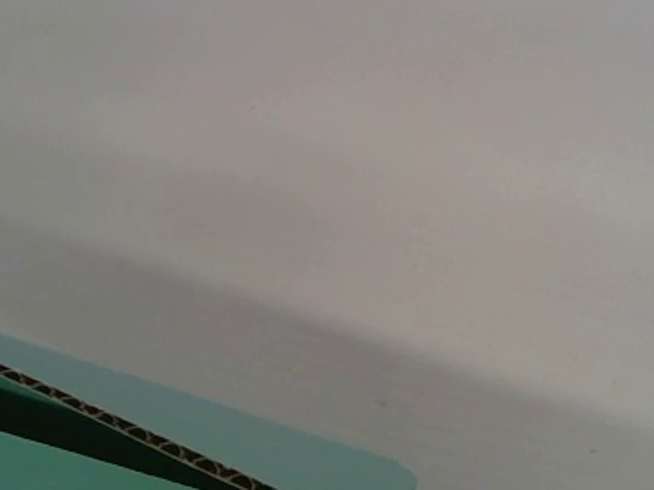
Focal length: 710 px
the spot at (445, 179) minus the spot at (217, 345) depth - 0.037 m
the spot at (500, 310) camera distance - 0.241 m
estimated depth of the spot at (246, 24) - 0.354 m
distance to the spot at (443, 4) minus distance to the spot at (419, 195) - 0.074 m
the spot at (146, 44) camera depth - 0.351 m
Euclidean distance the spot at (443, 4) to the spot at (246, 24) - 0.097 m
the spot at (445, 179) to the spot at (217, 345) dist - 0.109 m
